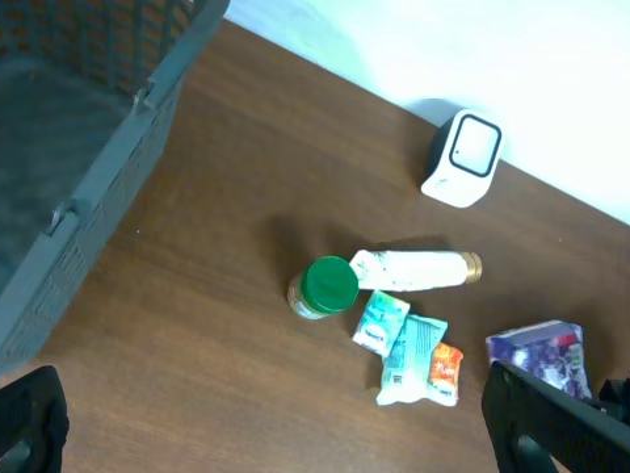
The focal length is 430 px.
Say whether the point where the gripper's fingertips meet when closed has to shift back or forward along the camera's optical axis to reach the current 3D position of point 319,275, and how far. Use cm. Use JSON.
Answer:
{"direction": "forward", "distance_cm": 41.3}

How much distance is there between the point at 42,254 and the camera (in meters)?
0.231

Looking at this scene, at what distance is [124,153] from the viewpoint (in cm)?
27.8

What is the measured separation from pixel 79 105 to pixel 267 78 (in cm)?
28.1

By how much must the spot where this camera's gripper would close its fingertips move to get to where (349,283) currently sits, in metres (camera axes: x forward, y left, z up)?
(0.422, -0.050, -0.022)

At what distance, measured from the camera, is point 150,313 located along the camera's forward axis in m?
0.505

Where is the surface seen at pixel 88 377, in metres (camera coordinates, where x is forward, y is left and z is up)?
(0.460, 0.257, -0.160)

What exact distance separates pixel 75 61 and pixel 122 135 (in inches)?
13.39

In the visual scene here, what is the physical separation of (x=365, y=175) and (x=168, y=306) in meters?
0.356

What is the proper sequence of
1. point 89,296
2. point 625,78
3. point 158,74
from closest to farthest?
point 158,74 → point 89,296 → point 625,78

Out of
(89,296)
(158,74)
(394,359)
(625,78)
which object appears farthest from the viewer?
(625,78)

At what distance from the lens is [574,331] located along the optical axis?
625 mm

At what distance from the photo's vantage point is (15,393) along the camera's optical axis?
76 mm

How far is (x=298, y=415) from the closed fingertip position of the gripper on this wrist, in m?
0.472

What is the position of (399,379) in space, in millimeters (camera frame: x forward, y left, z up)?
(548, -106, -180)

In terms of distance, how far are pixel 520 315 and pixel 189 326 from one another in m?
0.508

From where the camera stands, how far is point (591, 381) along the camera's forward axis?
70.0 centimetres

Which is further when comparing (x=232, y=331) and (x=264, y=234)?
(x=264, y=234)

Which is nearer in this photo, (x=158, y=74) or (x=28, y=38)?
(x=158, y=74)

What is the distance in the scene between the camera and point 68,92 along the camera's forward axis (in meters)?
0.541

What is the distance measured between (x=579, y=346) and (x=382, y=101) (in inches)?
18.46

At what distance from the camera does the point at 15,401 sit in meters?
0.076

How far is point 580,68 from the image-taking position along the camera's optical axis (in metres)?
0.610

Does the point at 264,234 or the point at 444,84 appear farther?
the point at 444,84

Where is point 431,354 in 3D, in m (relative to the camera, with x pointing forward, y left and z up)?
(0.569, -0.150, -0.153)

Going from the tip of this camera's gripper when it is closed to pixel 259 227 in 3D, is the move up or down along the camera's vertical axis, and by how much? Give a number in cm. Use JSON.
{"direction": "up", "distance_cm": 4.6}

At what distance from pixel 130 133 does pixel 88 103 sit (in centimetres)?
33.4
